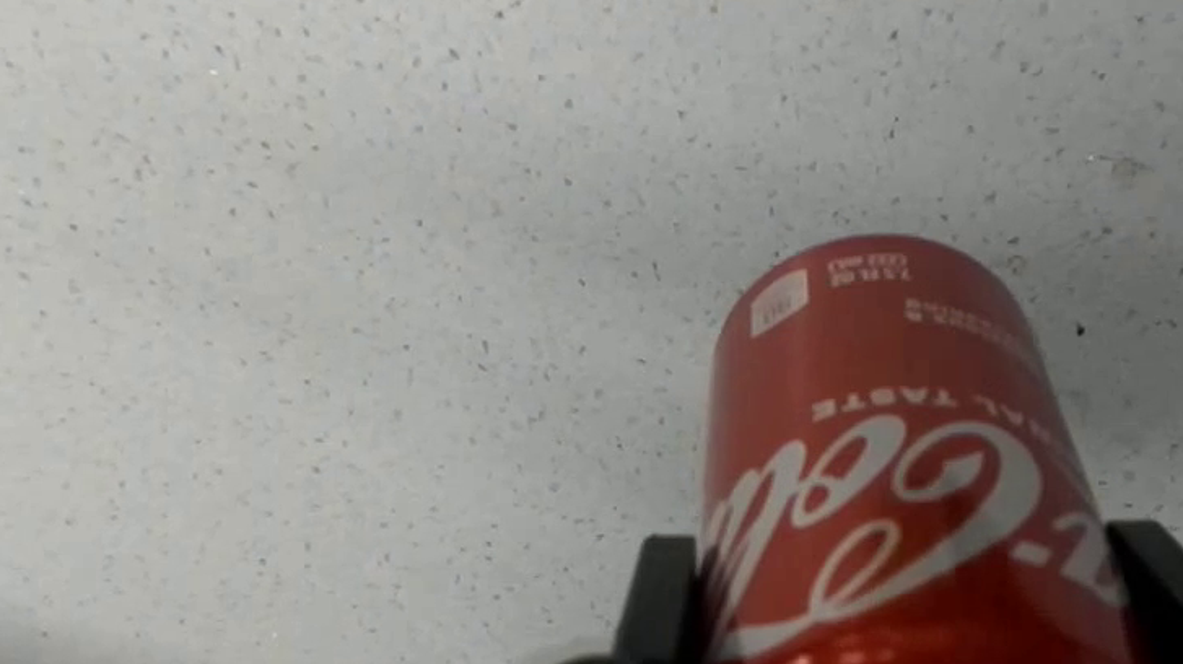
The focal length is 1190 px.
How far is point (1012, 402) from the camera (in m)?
0.160
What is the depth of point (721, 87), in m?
0.367
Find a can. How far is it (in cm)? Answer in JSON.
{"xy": [918, 625], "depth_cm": 12.8}
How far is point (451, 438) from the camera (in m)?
0.450
